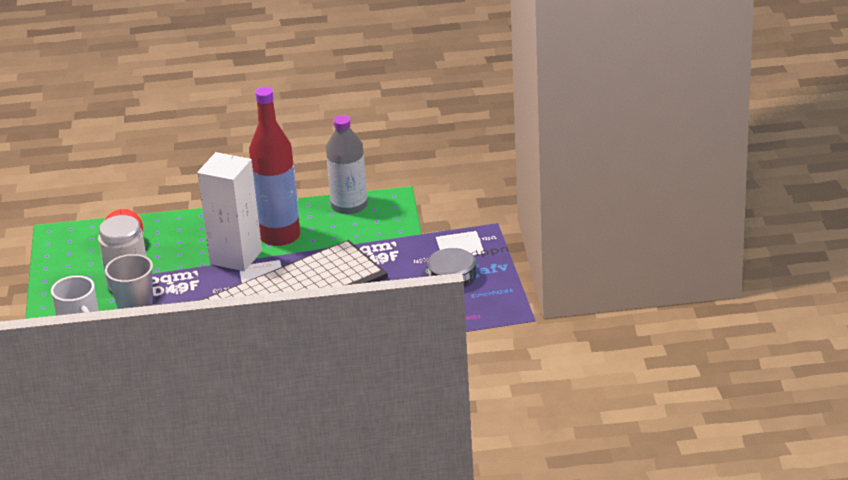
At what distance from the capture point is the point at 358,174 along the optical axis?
378.2 centimetres

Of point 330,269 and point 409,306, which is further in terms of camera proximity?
point 330,269

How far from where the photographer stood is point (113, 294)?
3557 millimetres

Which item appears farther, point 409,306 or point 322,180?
point 322,180

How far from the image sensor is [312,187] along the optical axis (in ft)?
17.768

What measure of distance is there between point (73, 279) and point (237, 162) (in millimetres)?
350

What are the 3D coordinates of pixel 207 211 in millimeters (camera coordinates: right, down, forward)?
(-380, -50, 3640)

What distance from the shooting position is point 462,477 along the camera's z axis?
322.1 centimetres

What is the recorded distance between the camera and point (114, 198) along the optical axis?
5423 millimetres

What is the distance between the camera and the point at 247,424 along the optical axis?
3118 mm

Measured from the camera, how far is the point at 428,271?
3.619 m

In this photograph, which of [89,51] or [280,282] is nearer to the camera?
[280,282]

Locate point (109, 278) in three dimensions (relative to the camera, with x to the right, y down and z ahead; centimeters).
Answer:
(-53.5, 6.5, 352.8)

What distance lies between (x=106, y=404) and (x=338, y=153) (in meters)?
0.851

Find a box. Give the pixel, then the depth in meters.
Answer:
(230,211), 3.618 meters

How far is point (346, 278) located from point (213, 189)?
278 millimetres

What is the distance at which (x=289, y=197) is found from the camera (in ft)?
12.145

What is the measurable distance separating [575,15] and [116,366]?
1739 mm
